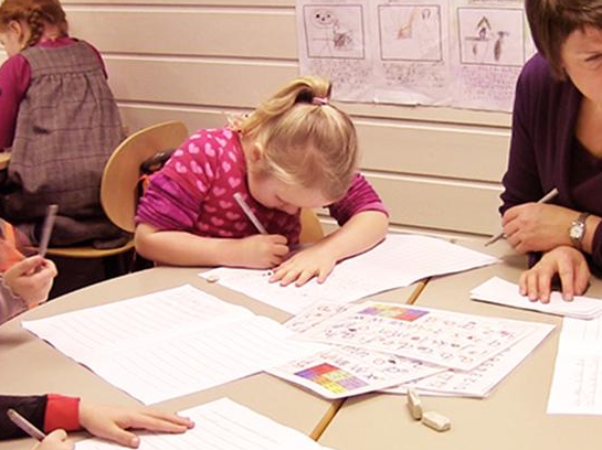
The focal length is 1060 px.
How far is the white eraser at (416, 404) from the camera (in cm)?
143.8
